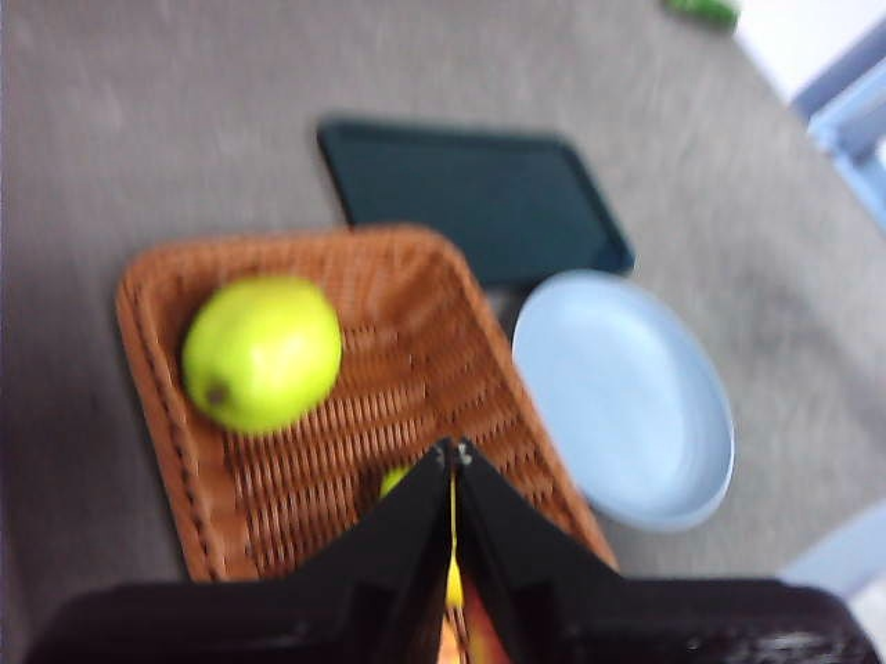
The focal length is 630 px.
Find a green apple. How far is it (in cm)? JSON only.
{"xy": [260, 353], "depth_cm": 28.5}
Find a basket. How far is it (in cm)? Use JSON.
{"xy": [417, 360], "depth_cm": 40.5}
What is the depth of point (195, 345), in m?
0.286
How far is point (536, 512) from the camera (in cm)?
9.7
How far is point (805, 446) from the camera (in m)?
0.577
